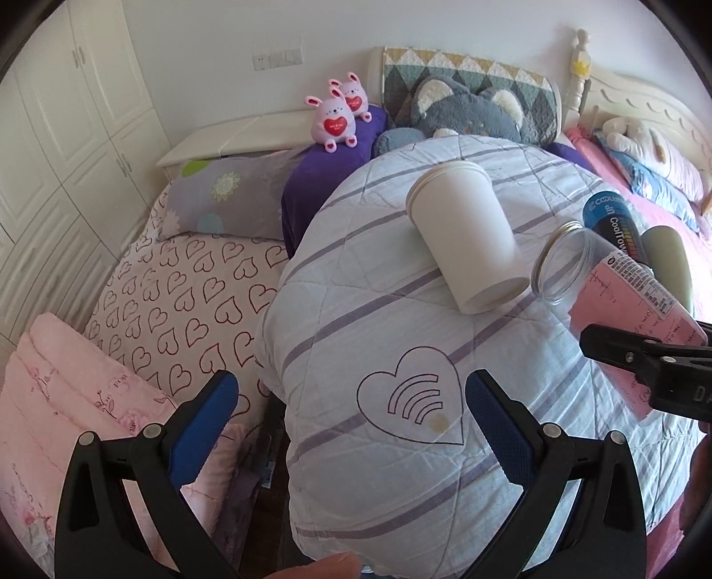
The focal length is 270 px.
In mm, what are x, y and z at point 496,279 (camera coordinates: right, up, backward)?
(85, 8, -144)

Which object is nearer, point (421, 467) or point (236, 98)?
point (421, 467)

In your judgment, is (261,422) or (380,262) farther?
(261,422)

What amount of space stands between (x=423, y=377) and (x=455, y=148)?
1.028 feet

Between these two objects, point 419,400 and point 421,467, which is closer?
point 421,467

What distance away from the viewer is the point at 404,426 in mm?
144

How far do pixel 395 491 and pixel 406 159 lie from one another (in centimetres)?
33.6

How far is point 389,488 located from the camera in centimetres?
12.5

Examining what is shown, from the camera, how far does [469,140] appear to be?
33.7 centimetres

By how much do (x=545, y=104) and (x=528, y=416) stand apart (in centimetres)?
113.6

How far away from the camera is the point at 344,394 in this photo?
159 mm

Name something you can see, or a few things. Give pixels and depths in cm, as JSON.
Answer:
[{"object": "white paper cup", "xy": [467, 236], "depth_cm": 15.8}, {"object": "striped quilt", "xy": [401, 339], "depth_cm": 17.6}, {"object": "grey plush", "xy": [467, 112], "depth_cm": 66.3}]

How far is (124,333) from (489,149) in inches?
44.29

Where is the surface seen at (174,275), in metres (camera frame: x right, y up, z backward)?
(-0.622, 0.065, -0.830)

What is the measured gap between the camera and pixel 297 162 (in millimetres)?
809

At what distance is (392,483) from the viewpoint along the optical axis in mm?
127

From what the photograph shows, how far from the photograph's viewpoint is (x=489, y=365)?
0.522 ft

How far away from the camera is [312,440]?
150mm
